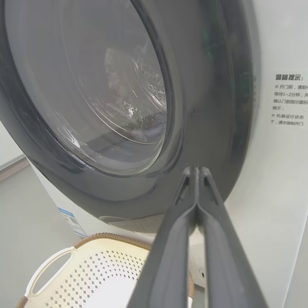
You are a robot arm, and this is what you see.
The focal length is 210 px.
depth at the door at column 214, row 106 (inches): 7.7
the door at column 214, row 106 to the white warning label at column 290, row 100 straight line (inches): 2.9
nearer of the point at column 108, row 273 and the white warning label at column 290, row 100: white warning label at column 290, row 100
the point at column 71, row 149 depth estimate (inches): 16.7
